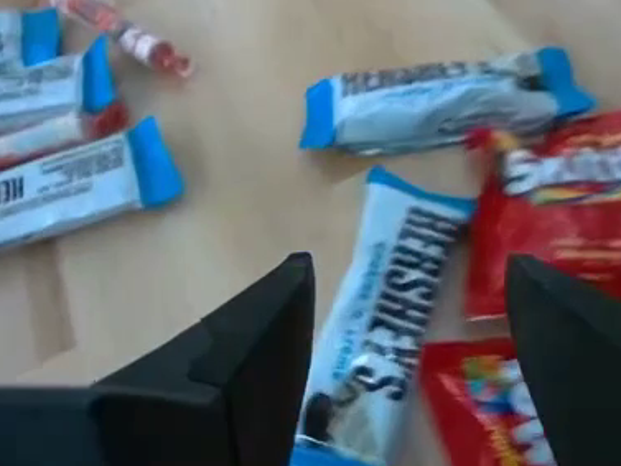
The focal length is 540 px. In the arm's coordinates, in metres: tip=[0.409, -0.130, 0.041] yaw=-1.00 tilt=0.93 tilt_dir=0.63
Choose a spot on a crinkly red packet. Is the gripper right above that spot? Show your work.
Crinkly red packet: at (620, 200)
Going straight down, the gripper lands at: (414, 329)
Error right in the image: about 0.058 m
Error up in the image: about 0.033 m
Image right, in the arm's axes = (cos(yaw), sin(yaw)) = (cos(-1.00), sin(-1.00)) = (0.540, -0.841)
Image up, in the arm's axes = (-sin(yaw), cos(yaw)) = (0.841, 0.540)
Move = error right * image right + error up * image up = 0.058 * (0.540, -0.841) + 0.033 * (0.841, 0.540) = (0.059, -0.031) m
Goal = tip + move = (0.409, -0.130) + (0.059, -0.031) = (0.468, -0.161) m
Distance to move = sqrt(0.059^2 + (-0.031)^2) = 0.067 m
Lined up (within 0.02 m)? 0.067 >= 0.02, so no
